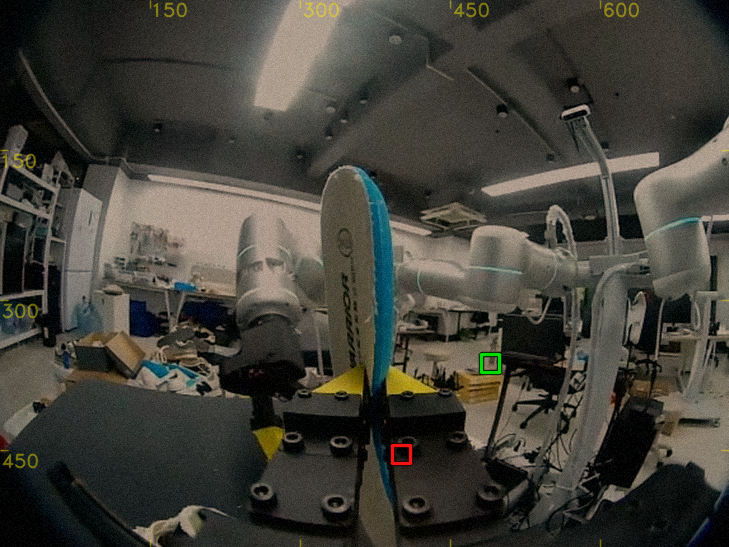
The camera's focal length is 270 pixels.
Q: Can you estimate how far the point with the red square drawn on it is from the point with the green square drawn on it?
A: 428 cm.
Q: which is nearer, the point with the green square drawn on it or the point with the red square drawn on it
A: The point with the red square drawn on it.
